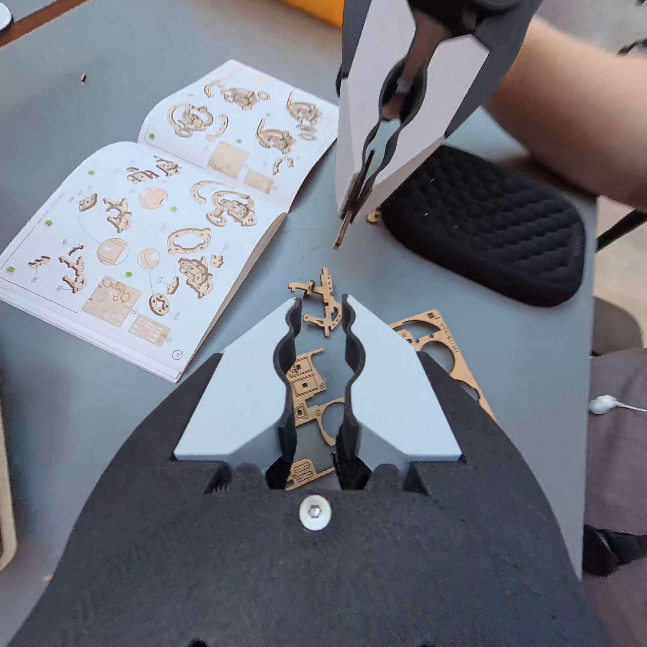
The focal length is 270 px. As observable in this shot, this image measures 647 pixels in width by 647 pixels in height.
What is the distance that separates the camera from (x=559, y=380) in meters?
0.206

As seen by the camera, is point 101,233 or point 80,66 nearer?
point 101,233

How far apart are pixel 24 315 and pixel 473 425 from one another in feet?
0.813

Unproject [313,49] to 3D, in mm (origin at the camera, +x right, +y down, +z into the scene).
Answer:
(-12, -315, 311)

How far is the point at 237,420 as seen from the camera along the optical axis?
0.235 ft

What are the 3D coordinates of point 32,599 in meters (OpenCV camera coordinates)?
(-0.135, 0.128, 0.126)

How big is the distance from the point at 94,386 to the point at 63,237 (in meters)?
0.105

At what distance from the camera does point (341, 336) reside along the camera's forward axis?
0.639 feet

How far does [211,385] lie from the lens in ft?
0.269

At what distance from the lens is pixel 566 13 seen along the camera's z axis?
2.276 metres

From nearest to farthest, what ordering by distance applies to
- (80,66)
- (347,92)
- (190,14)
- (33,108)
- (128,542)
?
(128,542)
(347,92)
(33,108)
(80,66)
(190,14)

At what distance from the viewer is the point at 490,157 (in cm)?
28.7

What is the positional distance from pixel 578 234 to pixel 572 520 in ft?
0.740

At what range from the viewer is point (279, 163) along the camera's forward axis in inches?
9.06

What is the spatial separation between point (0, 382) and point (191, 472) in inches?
7.13

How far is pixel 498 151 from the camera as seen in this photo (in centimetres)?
29.3

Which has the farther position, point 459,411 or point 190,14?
point 190,14
